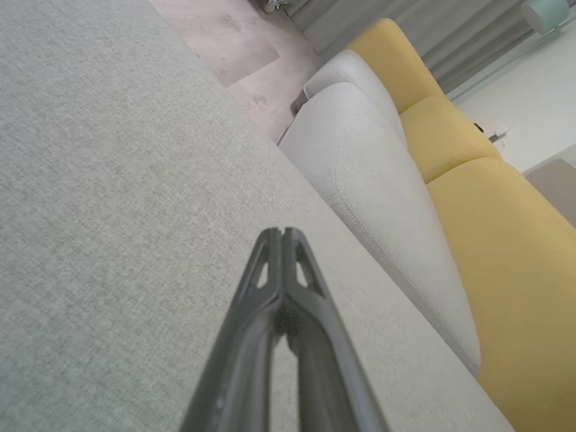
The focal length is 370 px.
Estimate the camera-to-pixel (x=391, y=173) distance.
Approx. 90.5 centimeters.

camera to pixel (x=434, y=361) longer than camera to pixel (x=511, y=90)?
Nope.

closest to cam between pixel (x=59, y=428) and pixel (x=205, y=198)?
Pixel (x=59, y=428).

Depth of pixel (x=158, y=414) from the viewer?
Approx. 14.4 centimeters.

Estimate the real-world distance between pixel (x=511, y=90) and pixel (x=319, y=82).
Approx. 167.5 centimeters.

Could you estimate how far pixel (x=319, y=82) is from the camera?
Approx. 177.1 centimeters.

